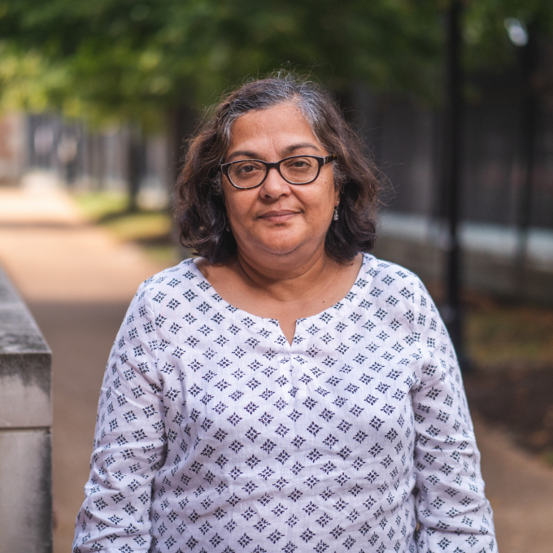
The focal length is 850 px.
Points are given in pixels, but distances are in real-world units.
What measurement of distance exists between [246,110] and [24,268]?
1233 cm

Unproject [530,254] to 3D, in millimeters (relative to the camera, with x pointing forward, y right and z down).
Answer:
(10375, 3093, -262)

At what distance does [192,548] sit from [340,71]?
632cm

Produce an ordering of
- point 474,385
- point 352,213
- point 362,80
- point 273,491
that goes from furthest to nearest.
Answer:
point 362,80 > point 474,385 > point 352,213 > point 273,491

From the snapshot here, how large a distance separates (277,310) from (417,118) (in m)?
11.7

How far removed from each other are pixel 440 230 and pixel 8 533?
10.1 meters

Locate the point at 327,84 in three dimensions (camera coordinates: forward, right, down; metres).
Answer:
(7.38, 0.44, -1.66)

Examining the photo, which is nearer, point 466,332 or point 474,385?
point 474,385

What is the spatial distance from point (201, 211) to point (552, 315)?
8.04 m

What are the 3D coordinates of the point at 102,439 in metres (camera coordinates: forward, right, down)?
(2.11, -0.43, 0.40)

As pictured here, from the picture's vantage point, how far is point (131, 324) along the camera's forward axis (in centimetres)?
217

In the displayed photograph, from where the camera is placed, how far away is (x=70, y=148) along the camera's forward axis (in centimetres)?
4856

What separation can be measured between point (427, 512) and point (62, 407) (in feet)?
14.9

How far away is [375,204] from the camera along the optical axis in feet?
8.30

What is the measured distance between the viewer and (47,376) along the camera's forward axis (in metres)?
2.60

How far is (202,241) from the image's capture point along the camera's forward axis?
234 cm

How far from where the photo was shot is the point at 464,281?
1199 centimetres

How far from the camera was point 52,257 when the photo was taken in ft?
50.6

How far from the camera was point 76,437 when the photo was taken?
18.7 feet

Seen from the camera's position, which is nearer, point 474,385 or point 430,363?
point 430,363

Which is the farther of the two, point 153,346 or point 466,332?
point 466,332

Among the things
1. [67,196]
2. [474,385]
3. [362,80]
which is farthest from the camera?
[67,196]

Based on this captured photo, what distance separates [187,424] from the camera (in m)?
2.08
